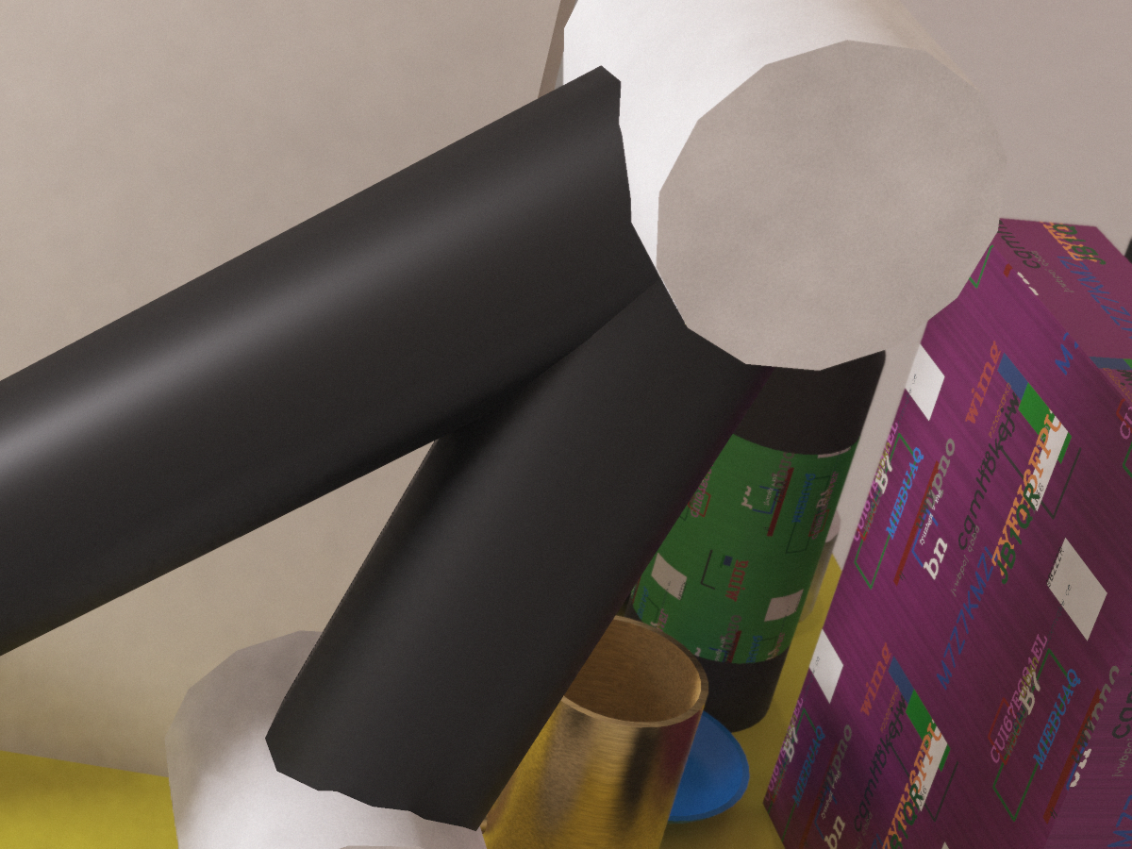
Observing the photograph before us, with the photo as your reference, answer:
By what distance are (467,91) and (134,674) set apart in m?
0.279

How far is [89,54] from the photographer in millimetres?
792

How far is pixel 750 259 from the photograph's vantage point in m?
0.624

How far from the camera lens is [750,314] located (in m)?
0.633

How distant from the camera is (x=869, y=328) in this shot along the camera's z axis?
0.645 m

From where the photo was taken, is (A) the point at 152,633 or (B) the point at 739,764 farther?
(B) the point at 739,764

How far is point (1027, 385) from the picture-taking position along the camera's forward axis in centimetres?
83.1

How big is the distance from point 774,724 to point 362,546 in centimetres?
26.4

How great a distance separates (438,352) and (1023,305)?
270 millimetres

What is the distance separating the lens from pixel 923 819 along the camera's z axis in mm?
887

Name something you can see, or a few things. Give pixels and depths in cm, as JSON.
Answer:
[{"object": "mug", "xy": [606, 758], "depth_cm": 87.0}]

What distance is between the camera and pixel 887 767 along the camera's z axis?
915 millimetres

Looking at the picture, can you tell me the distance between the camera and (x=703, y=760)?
1.029 metres

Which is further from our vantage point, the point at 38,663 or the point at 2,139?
the point at 38,663

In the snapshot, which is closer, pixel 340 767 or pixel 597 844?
pixel 340 767

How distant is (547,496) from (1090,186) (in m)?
3.595

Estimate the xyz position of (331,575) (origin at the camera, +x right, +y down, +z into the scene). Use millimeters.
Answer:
(-90, 58, 902)

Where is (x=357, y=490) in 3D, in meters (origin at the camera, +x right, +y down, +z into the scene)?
(-0.078, 0.025, 0.882)
